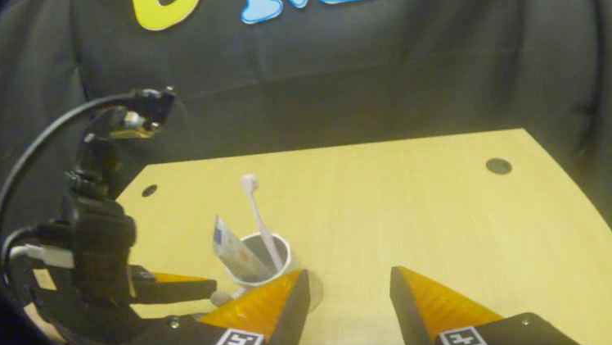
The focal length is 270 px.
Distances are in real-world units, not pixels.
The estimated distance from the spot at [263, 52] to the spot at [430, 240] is five hundred ninety-four millimetres.
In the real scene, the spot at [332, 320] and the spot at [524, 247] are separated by two hundred ninety-one millimetres, point to point.
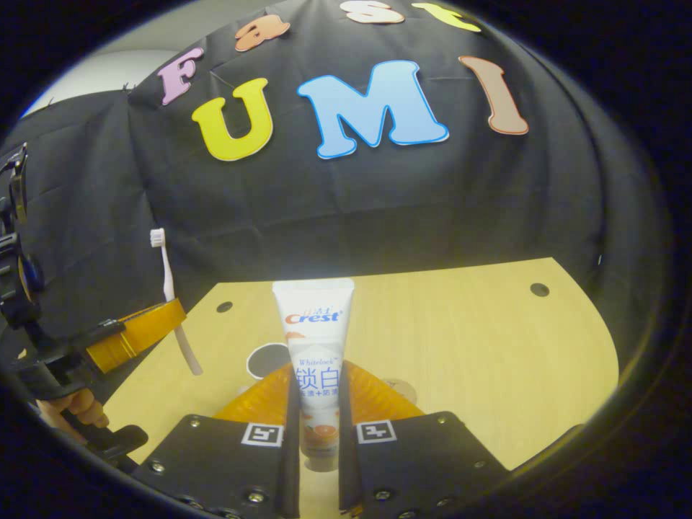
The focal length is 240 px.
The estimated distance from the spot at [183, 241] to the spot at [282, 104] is seven hundred twenty-nine millimetres.
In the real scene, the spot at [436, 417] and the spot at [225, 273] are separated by nine hundred fifty-two millimetres, point to point.
